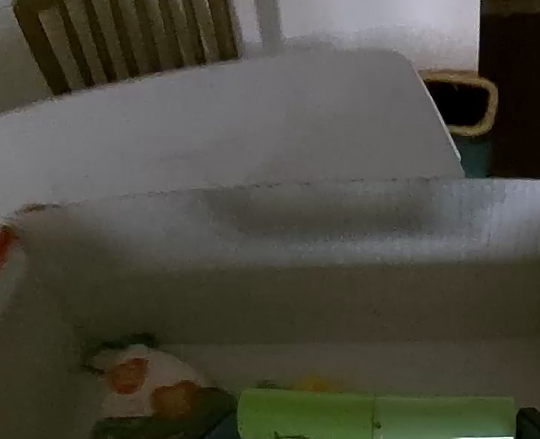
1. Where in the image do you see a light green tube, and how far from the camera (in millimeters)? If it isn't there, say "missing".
<377, 422>, 123 mm
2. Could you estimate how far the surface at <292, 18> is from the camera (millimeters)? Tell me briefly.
About 1201 mm.
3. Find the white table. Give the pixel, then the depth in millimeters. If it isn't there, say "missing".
<159, 141>, 470 mm
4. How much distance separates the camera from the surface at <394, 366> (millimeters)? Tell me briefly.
About 272 mm.
